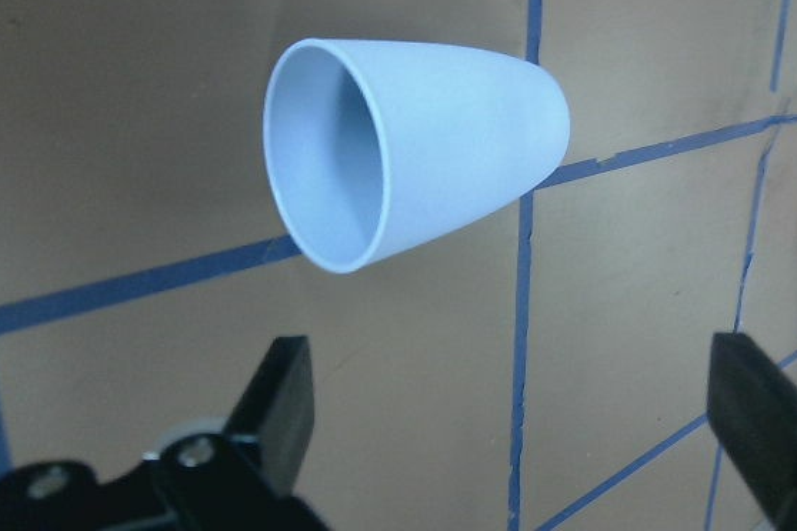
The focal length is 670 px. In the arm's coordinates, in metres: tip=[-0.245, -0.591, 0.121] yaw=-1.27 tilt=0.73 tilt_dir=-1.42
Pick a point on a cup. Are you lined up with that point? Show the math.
Cup: at (397, 142)
Spot straight below the gripper: (280, 219)
Gap right in the image ≈ 0.016 m
Gap up in the image ≈ 0.036 m
Image right, in the arm's axes = (cos(yaw), sin(yaw)) = (cos(-1.27), sin(-1.27)) = (0.296, -0.955)
Image up, in the arm's axes = (-sin(yaw), cos(yaw)) = (0.955, 0.296)
Move = gap right × image right + gap up × image up = 0.016 × (0.296, -0.955) + 0.036 × (0.955, 0.296) = (0.039, -0.005) m
Target = tip + move = (-0.245, -0.591) + (0.039, -0.005) = (-0.206, -0.596) m
Distance to move = √(0.039² + (-0.005)²) = 0.039 m
Lined up (within 0.02 m)? 0.039 ≥ 0.02, so no
